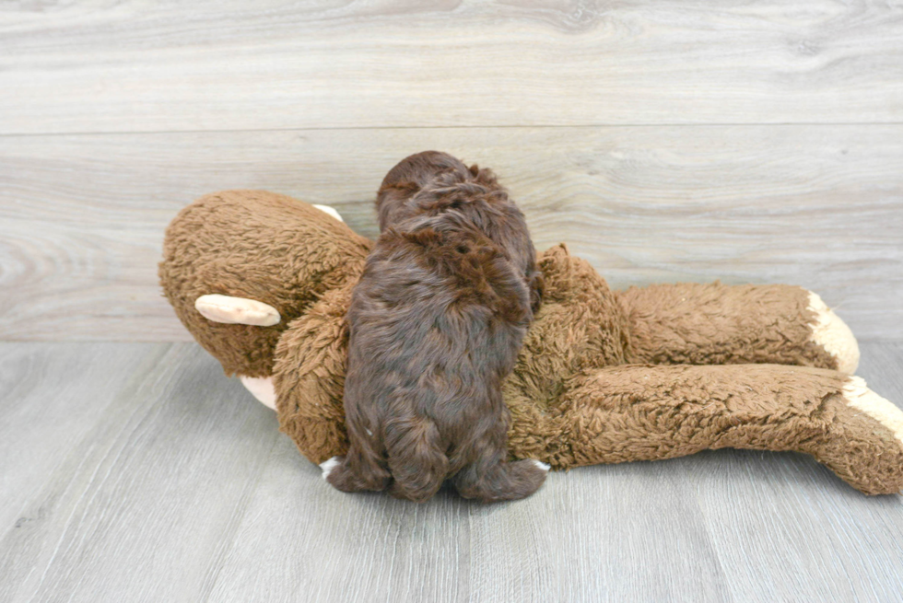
Q: Need depth of the brown puppy at column 439, row 339 from the camera. Measure in mm. Answer in JSON.
A: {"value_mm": 561}
Q: 1400 millimetres — is pixel column 724, row 389 closer than that to the camera? Answer in JSON.
A: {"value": true}
Q: The brown puppy at column 439, row 339 and pixel column 724, row 389: distance in mm? Answer in JSON.
A: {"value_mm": 230}
Q: Check if pixel column 754, row 23 is closer to camera than pixel column 364, row 328. Answer in JSON.
A: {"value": false}
Q: Tell me the distance from the viewpoint to pixel column 229, row 330. Measure in mm. Answer in JSON.
A: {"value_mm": 645}
